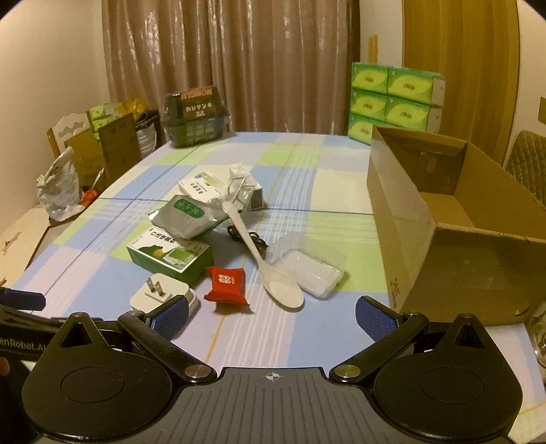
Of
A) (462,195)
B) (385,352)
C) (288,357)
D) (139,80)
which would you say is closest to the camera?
(385,352)

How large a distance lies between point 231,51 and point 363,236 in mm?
1471

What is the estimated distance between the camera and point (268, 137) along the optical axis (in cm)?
73.9

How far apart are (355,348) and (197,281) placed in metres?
0.192

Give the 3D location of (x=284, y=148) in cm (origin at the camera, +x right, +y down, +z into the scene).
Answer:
(3.5, -23.4, 65.2)

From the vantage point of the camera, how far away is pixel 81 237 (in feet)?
1.237

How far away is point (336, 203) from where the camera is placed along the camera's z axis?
1.402 ft

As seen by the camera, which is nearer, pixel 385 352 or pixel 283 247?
pixel 385 352

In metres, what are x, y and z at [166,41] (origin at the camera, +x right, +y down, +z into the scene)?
(-0.693, -1.292, 1.223)

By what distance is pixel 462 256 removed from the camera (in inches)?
6.33

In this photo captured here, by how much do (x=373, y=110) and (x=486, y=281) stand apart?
0.589 m

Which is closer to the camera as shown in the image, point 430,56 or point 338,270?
point 338,270

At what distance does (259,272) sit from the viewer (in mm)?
282

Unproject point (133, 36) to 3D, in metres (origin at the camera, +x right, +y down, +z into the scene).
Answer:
(-0.967, -1.411, 1.192)

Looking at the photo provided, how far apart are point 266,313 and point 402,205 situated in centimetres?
17.8

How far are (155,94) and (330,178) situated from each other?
5.192 feet

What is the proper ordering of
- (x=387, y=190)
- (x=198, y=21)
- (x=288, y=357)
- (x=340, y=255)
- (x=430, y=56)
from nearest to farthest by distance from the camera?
1. (x=288, y=357)
2. (x=387, y=190)
3. (x=340, y=255)
4. (x=430, y=56)
5. (x=198, y=21)

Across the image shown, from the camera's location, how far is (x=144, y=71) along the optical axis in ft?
4.490

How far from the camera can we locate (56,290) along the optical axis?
273 millimetres

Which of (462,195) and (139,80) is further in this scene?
(139,80)

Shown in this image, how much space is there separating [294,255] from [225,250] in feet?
0.304

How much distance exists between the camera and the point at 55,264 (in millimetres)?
319

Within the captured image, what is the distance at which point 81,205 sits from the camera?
0.916 meters
